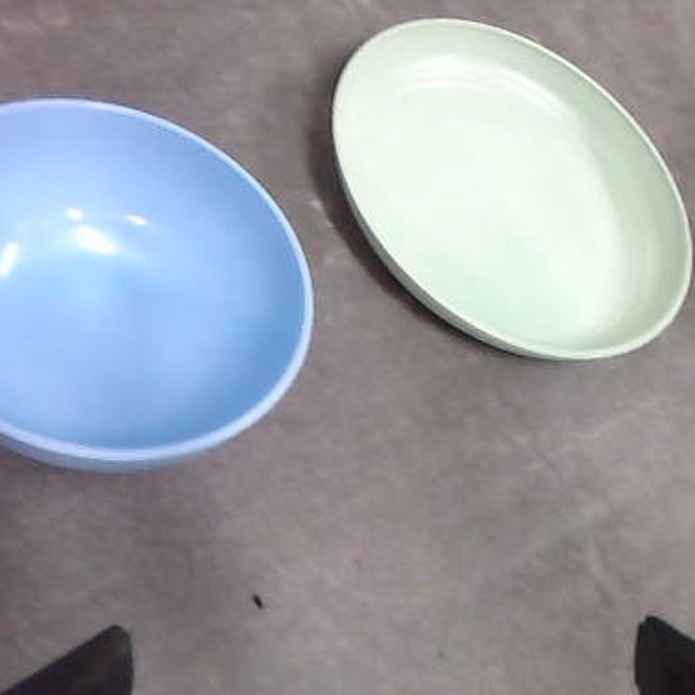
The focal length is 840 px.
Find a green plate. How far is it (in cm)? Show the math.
Location: (507, 189)
Edges: (364, 47), (654, 337)
Span in pixels = sqrt((654 - 364)^2 + (337 - 47)^2) = 410 px
Actual span ≈ 19.8 cm
Distance from the camera = focal length * actual span / span in pixels = 840 * 19.8 / 410 = 40.6 cm
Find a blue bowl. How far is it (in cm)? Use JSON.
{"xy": [91, 281], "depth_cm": 32.0}
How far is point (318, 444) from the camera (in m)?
0.342
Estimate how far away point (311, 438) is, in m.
0.341
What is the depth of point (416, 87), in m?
0.439
